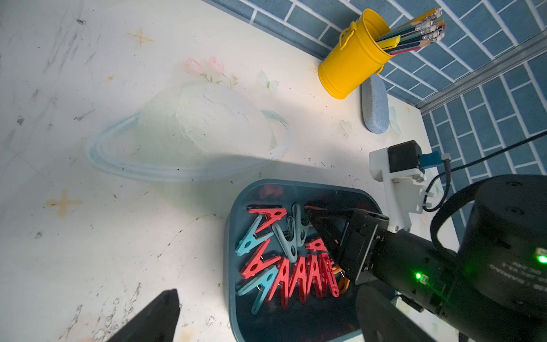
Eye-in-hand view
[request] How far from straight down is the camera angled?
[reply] 35°.
